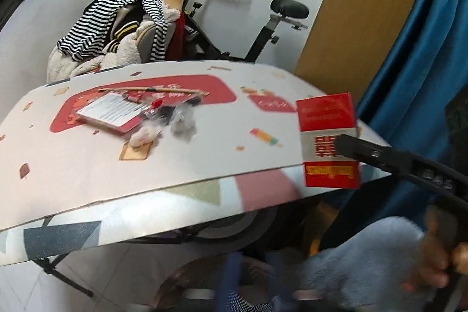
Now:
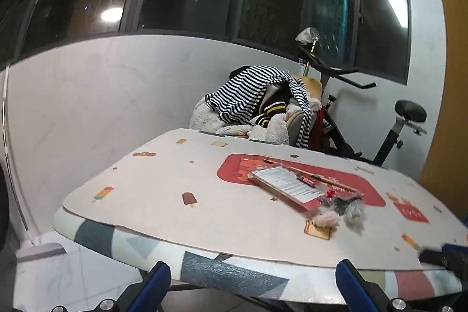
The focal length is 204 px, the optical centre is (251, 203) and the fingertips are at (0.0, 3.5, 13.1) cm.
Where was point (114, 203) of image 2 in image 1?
out of view
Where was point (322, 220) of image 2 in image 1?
[134, 139]
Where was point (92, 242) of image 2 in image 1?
out of view
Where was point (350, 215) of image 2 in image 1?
[174, 121]
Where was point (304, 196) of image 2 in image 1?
[124, 117]
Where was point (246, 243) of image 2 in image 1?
[63, 197]
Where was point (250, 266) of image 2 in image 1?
[68, 219]
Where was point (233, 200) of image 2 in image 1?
[58, 153]
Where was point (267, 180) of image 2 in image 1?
[89, 114]
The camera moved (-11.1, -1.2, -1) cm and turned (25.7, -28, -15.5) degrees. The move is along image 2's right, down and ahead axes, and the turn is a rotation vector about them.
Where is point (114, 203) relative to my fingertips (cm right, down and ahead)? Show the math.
Match in image 1: out of view, so can't triangulate
Depth by eye ≈ 27.4 cm
Right of the camera ≈ -21.9 cm
Down from the camera ≈ 0.0 cm
From the fingertips = (right, down, depth) - fingertips = (-21.9, 0.0, 27.4) - (0.0, 3.5, 13.1) = (-21.9, -3.5, 14.3) cm
Is that point where the fingertips would close? no
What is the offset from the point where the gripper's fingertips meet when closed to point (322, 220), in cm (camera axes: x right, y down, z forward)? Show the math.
Match in image 1: (134, 139)
Lens distortion: too large to triangulate
Depth by eye ≈ 28.4 cm
Right of the camera ≈ 10.3 cm
Down from the camera ≈ 2.5 cm
From the fingertips = (right, down, depth) - fingertips = (10.3, 2.5, 28.4) - (0.0, 3.5, 13.1) = (10.3, -1.0, 15.3) cm
Is that point where the fingertips would close? no
